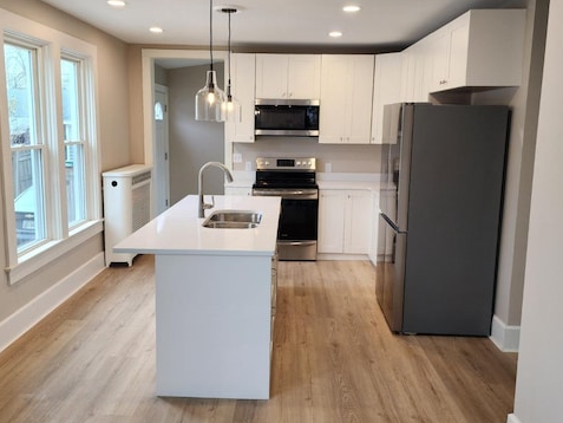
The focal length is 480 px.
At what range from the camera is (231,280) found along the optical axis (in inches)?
100

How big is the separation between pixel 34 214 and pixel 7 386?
147 centimetres

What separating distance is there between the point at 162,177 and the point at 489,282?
16.5 ft

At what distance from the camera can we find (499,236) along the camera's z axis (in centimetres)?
332

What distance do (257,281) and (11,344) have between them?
6.08 ft

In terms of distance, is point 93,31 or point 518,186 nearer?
point 518,186

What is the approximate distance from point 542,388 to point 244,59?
4126mm

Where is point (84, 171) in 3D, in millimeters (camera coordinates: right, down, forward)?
(-1882, -379, 4526)

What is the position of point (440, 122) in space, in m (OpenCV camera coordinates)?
(1.06, -0.60, 3.18)

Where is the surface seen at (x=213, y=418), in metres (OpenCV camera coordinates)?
(-0.35, 1.05, 2.45)

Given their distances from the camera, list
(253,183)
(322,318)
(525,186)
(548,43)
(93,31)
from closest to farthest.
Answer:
(548,43), (525,186), (322,318), (93,31), (253,183)

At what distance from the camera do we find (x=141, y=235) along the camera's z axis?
268cm

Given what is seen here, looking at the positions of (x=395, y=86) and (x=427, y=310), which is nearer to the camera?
(x=427, y=310)

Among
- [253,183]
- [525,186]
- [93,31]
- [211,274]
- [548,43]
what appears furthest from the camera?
[253,183]

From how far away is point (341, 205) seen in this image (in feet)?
17.1

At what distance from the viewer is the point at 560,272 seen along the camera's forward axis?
1878mm

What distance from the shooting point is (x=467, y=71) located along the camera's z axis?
122 inches

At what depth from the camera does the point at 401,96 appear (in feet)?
15.9

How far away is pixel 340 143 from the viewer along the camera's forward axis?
5.40 metres

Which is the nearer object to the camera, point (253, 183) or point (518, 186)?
point (518, 186)

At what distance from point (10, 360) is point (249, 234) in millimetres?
1701

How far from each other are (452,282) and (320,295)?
125 centimetres

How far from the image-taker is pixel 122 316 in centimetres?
370
